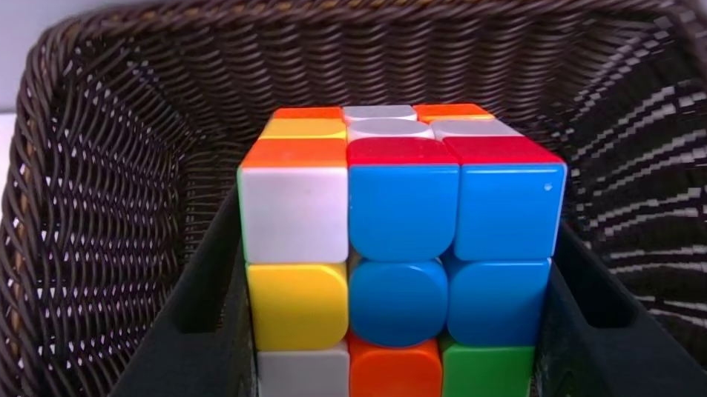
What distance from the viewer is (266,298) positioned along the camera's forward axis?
0.312ft

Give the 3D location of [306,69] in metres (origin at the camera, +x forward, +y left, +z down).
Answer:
(0.242, 0.024, -0.065)

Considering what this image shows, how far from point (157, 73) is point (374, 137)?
178mm

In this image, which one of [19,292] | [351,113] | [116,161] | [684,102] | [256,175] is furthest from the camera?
[116,161]

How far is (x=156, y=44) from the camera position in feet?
0.732

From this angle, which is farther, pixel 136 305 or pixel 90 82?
pixel 136 305

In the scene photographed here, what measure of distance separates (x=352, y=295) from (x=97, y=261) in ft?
0.576

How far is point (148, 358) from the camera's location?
2.97 inches

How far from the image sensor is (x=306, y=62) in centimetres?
23.8

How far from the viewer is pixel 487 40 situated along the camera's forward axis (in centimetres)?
22.5

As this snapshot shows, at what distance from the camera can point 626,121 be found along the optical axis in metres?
0.238

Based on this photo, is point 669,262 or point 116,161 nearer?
point 669,262

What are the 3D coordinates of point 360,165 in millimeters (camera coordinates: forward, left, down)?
(87, -1, -6)

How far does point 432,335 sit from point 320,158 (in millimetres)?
43

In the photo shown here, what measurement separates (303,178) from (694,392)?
0.070 metres

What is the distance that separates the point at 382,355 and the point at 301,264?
0.027 m

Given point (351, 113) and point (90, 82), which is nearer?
point (351, 113)

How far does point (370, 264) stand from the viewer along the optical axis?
9.4cm

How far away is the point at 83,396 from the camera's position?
0.198 metres

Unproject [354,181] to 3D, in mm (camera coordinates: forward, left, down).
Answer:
(88, 0, -3)

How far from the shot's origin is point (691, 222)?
20.3 cm

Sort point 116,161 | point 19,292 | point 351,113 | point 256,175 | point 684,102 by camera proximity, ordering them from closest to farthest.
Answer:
1. point 256,175
2. point 351,113
3. point 19,292
4. point 684,102
5. point 116,161
